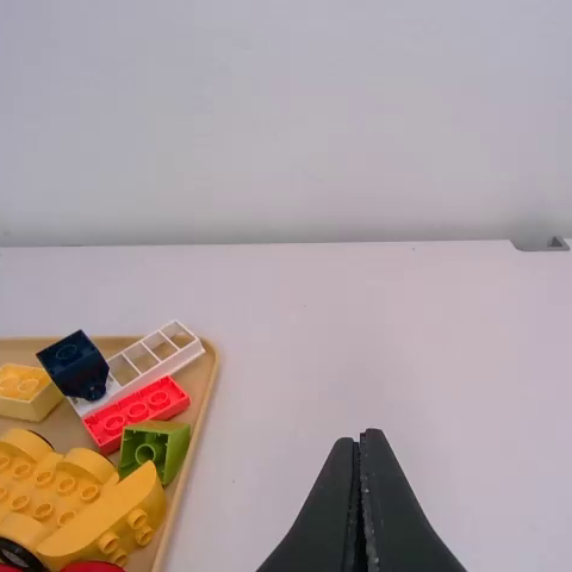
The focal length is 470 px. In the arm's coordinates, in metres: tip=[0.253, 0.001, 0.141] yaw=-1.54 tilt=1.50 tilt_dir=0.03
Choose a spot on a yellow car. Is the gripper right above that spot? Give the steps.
Yellow car: at (67, 493)
Where the gripper would land: below the picture
Gap right in the picture ≈ -0.162 m
Gap up in the picture ≈ 0.100 m
Picture right, in the arm's axes = (cos(yaw), sin(yaw)) = (cos(-1.54), sin(-1.54)) = (0.031, -1.000)
Picture up, in the arm's axes = (-sin(yaw), cos(yaw)) = (1.000, 0.031)
Move = gap right · picture right + gap up · picture up = -0.162 · (0.031, -1.000) + 0.100 · (1.000, 0.031) = (0.095, 0.165) m
Goal = tip + move = (0.253, 0.001) + (0.095, 0.165) = (0.348, 0.166) m
Length of the move = √(0.095² + 0.165²) = 0.190 m
Lined up (within 0.02 m)? 0.190 ≥ 0.02, so no
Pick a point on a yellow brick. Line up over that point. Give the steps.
Yellow brick: at (19, 391)
Where the gripper would land: below the picture
Gap right in the picture ≈ -0.239 m
Gap up in the picture ≈ 0.182 m
Picture right, in the arm's axes = (cos(yaw), sin(yaw)) = (cos(-1.54), sin(-1.54)) = (0.031, -1.000)
Picture up, in the arm's axes = (-sin(yaw), cos(yaw)) = (1.000, 0.031)
Move = gap right · picture right + gap up · picture up = -0.239 · (0.031, -1.000) + 0.182 · (1.000, 0.031) = (0.175, 0.245) m
Goal = tip + move = (0.253, 0.001) + (0.175, 0.245) = (0.428, 0.246) m
Length of the move = √(0.175² + 0.245²) = 0.301 m
Lined up to begin with (within 0.02 m)? 0.301 ≥ 0.02, so no
